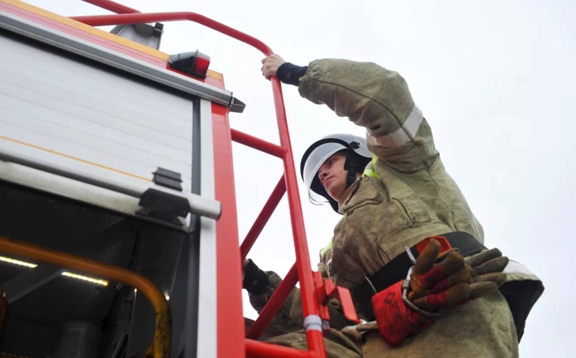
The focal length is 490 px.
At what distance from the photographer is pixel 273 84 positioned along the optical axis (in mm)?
2367

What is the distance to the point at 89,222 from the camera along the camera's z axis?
151 cm

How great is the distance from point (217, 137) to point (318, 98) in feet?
3.11

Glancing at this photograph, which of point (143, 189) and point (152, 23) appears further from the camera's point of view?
point (152, 23)

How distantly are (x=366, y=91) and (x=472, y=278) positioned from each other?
3.18ft

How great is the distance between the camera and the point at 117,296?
5.82 ft

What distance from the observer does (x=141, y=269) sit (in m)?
1.47

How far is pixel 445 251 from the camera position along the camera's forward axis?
5.44 ft

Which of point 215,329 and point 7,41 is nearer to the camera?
point 215,329

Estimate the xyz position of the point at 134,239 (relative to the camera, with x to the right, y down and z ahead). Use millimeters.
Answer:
(-482, 190, 1545)

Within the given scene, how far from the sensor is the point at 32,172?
3.55 ft

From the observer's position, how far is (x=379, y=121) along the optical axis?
2.26 metres

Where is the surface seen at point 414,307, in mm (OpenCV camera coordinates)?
(435, 444, 1688)

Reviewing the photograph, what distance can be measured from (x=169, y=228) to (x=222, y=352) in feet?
1.09

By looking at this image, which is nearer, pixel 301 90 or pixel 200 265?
pixel 200 265

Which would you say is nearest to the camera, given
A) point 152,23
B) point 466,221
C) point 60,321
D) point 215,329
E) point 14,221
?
point 215,329

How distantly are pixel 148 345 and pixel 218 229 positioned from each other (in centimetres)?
46

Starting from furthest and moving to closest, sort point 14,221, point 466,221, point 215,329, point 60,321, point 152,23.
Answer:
point 152,23
point 466,221
point 60,321
point 14,221
point 215,329

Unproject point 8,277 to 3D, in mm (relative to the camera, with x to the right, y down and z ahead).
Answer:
(-958, 338, 1686)

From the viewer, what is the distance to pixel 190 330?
3.35 feet

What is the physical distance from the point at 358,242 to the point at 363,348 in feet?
1.45

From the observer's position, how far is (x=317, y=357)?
113 centimetres

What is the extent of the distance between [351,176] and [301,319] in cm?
100
